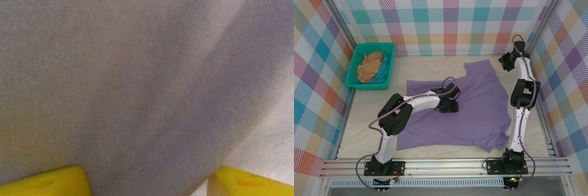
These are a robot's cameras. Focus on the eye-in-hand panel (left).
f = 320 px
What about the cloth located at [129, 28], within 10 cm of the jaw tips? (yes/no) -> yes
